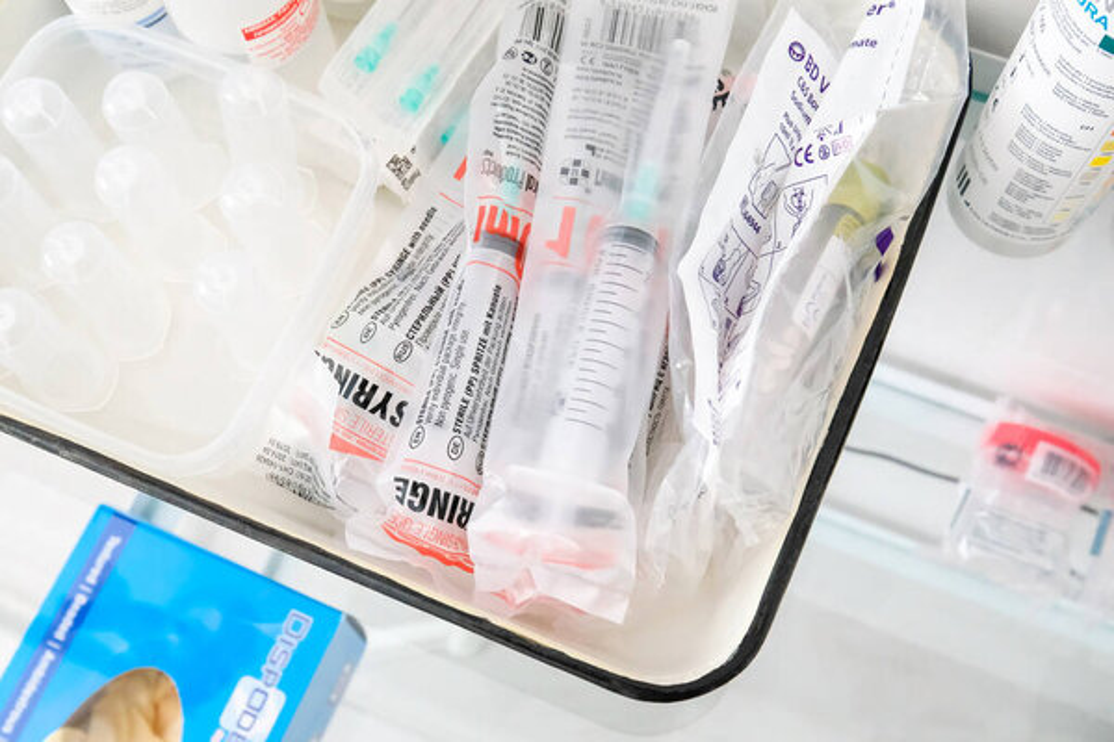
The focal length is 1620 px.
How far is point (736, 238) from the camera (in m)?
0.507
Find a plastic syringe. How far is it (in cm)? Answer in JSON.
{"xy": [602, 390], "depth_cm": 50.6}
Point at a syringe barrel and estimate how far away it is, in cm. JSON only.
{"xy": [606, 357], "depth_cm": 50.8}
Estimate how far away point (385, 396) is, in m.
0.533
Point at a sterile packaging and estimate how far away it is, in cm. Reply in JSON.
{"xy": [372, 355], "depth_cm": 53.5}
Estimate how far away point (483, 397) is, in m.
0.523
